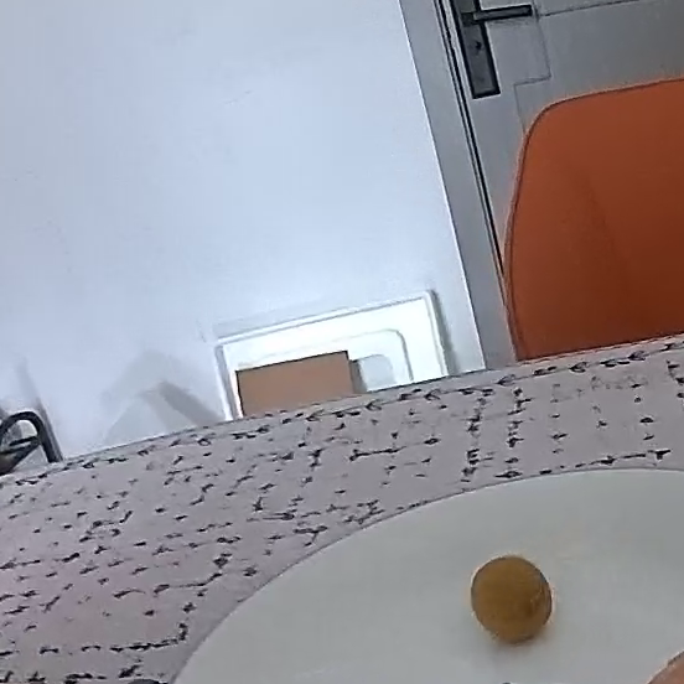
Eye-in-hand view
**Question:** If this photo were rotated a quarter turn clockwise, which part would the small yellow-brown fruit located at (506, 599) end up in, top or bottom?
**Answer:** bottom

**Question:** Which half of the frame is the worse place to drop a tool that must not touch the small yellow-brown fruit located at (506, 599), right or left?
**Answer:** right

